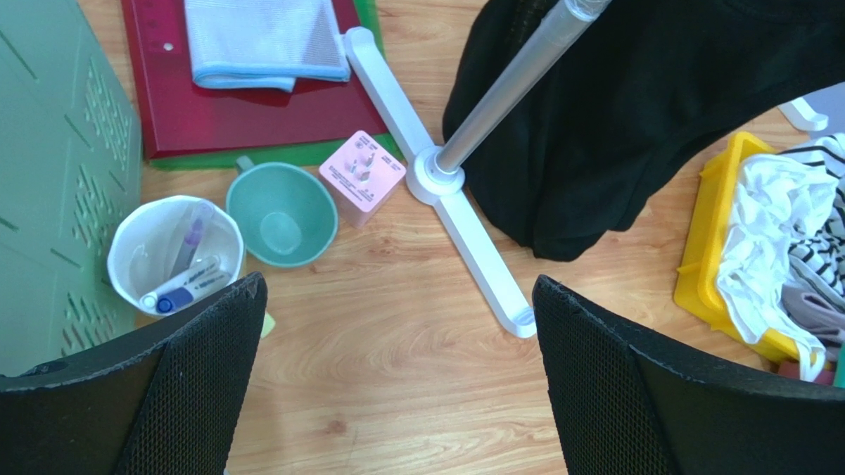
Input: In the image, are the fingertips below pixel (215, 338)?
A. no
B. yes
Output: A.
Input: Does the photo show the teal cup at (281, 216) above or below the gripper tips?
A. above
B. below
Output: A.
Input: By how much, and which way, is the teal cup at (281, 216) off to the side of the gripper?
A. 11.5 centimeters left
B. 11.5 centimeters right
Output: A.
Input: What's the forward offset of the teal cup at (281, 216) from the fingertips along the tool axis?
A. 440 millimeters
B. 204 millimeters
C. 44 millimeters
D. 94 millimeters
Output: B.
